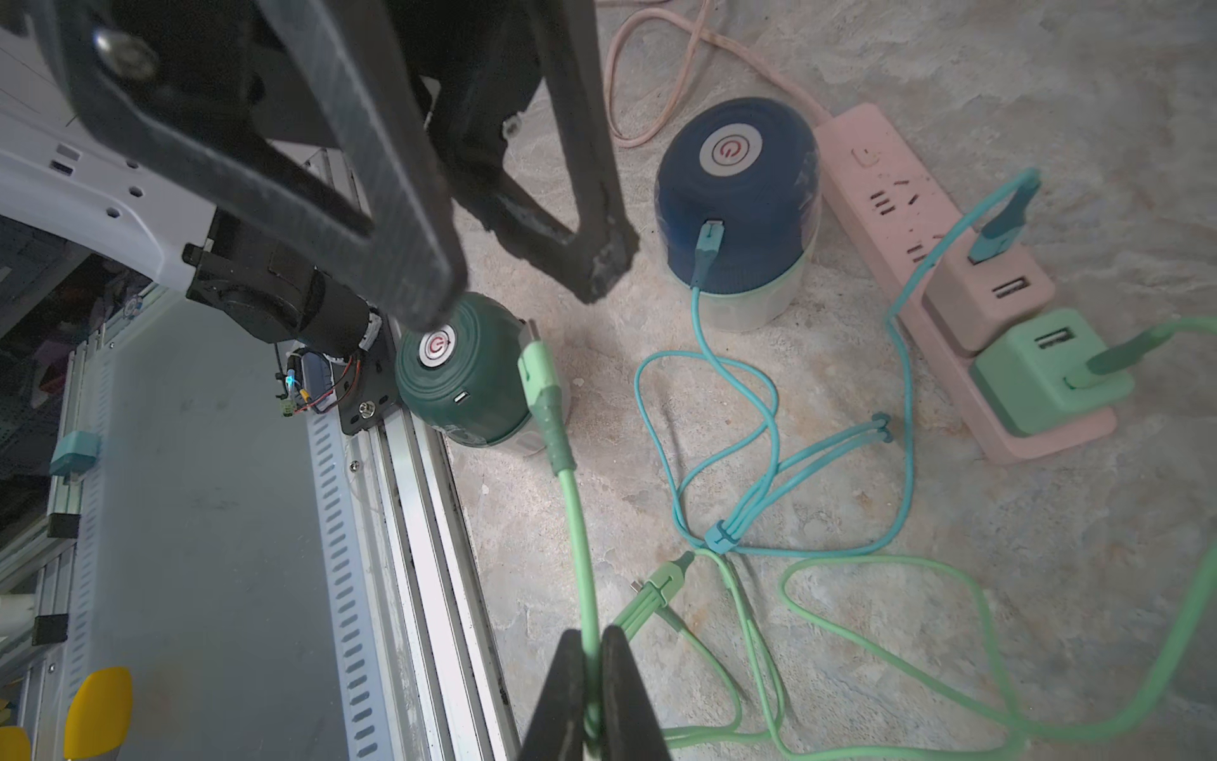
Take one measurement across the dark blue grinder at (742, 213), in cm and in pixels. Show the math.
Physical span ≈ 8.5 cm
Opposite edges: (655, 215), (820, 212)
Span in pixels = √((820 − 655)² + (215 − 212)²) = 165 px
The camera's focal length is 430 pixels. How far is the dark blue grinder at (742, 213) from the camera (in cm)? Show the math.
Depth = focal length × physical span / span in pixels = 430 × 8.5 / 165 = 22.2 cm
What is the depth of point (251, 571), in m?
0.415
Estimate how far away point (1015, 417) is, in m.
0.202
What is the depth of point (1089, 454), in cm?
22.3
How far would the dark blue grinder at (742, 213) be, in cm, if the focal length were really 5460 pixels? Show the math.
Depth = focal length × physical span / span in pixels = 5460 × 8.5 / 165 = 281.3 cm
